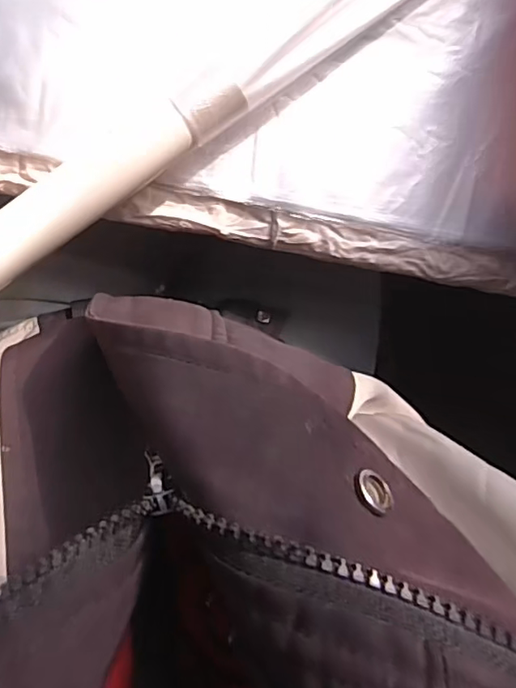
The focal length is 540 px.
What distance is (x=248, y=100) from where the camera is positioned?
28.4 centimetres

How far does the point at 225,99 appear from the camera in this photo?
0.28 m

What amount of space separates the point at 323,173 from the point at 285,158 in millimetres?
26

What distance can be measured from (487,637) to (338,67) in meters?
0.29

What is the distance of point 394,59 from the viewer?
0.34 meters

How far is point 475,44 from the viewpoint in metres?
0.35

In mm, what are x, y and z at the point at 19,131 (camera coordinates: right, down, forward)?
(-144, -129, 280)

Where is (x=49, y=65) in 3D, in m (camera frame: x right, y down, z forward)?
(-0.124, -0.168, 0.273)

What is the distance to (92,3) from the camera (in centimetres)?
26.7

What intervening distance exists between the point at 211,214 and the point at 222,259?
145 millimetres

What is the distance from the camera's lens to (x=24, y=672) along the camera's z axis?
0.432 ft

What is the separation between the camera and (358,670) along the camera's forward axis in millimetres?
139

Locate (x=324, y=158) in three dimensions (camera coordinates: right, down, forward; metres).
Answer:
(0.040, -0.124, 0.343)

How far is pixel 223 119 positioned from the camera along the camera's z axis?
0.29 meters

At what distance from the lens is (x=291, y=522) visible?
15.0 cm
